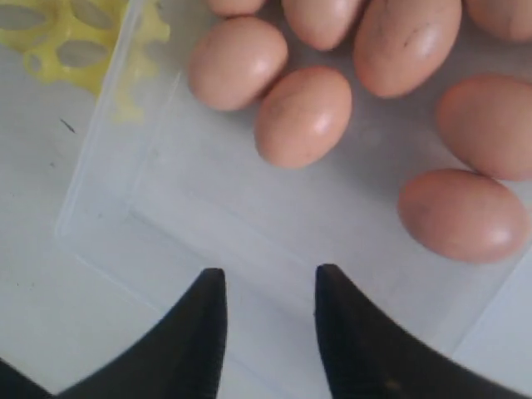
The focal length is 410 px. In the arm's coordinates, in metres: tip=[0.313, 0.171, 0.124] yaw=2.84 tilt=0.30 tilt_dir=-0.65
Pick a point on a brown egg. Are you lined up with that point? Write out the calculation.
Brown egg: pixel (405, 39)
Where the gripper would land: (328, 184)
Error right in the image: about 0.034 m
Error up in the image: about 0.080 m
Image right, in the arm's axes = (cos(yaw), sin(yaw)) = (cos(2.84), sin(2.84)) = (-0.955, 0.297)
Image up, in the arm's axes = (-sin(yaw), cos(yaw)) = (-0.297, -0.955)
Move = error right * image right + error up * image up = 0.034 * (-0.955, 0.297) + 0.080 * (-0.297, -0.955) = (-0.056, -0.066) m
Target = tip + move = (0.313, 0.171) + (-0.056, -0.066) = (0.257, 0.105) m
Length of the move = sqrt((-0.056)^2 + (-0.066)^2) = 0.087 m
Lined up (within 0.02 m)? 0.087 >= 0.02, so no
